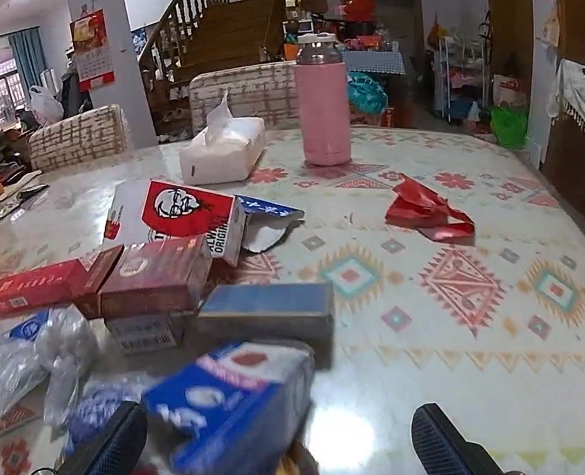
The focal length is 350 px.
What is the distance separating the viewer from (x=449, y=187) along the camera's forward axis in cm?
40.5

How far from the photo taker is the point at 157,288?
0.646 feet

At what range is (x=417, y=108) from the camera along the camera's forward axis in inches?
154.20

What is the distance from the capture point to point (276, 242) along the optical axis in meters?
0.322

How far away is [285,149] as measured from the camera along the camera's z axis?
571mm

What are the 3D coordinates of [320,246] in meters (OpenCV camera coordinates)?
(0.025, 0.008, 0.317)

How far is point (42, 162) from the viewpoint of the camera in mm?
860

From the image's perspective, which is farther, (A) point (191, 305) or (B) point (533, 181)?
(B) point (533, 181)

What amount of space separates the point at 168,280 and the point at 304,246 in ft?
0.481

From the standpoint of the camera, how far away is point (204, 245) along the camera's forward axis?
23.6 centimetres

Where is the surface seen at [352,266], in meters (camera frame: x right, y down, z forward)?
(0.050, 0.023, 0.288)

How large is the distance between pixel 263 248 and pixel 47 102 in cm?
331.5

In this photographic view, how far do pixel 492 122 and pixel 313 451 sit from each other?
3.093 meters

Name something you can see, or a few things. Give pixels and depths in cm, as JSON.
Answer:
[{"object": "blue carton", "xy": [240, 421], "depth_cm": 11.1}, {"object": "KFC paper bag", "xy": [177, 216], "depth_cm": 27.3}]

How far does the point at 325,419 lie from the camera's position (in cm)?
17.3

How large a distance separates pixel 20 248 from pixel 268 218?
405 millimetres

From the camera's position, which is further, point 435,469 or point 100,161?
point 100,161

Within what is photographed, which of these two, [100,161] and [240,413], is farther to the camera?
[100,161]
